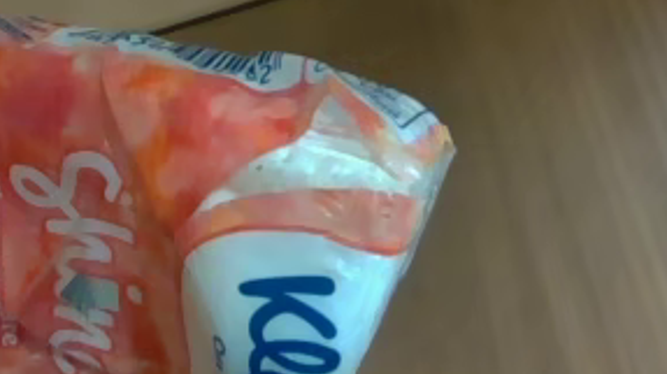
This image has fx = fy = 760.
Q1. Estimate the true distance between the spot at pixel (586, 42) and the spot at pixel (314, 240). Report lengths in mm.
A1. 240

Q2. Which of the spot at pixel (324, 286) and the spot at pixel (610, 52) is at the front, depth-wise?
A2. spot at pixel (324, 286)

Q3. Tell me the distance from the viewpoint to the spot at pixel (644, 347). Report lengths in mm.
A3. 262

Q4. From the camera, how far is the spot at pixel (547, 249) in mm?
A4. 273

